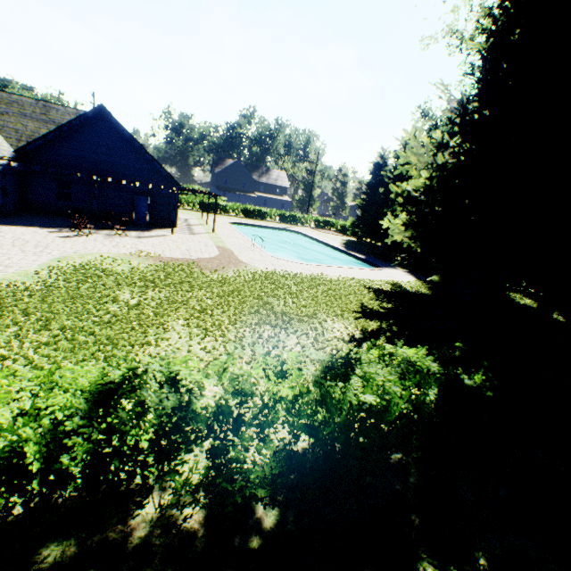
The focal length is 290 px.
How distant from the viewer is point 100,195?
2128cm

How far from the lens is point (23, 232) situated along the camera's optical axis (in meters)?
14.7

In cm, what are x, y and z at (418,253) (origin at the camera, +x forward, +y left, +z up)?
(1661, -776, 184)

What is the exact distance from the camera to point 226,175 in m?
75.1

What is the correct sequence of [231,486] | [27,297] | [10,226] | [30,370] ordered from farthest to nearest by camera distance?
[10,226], [27,297], [30,370], [231,486]

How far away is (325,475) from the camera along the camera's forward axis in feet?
13.5

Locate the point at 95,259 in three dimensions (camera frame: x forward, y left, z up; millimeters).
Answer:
(12539, 8366, 1156)

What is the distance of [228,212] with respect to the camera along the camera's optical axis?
141 ft

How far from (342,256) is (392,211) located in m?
10.4

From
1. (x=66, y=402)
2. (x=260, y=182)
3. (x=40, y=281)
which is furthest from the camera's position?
(x=260, y=182)

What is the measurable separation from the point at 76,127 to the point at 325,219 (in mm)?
36527

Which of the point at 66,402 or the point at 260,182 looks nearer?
the point at 66,402

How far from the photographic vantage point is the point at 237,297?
36.2 ft

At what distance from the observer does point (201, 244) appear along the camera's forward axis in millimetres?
19375

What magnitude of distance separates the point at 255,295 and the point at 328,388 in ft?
26.2

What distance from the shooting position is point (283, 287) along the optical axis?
43.6ft

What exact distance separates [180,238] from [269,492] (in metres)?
19.1

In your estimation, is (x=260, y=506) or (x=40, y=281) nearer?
(x=260, y=506)

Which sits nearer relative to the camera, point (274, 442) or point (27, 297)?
point (274, 442)

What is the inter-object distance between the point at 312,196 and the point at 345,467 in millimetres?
73534

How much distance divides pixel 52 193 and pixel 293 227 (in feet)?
96.1

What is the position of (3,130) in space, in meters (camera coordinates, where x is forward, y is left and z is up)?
(19.44, 19.22, 10.54)

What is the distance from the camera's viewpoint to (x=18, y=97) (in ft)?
70.3
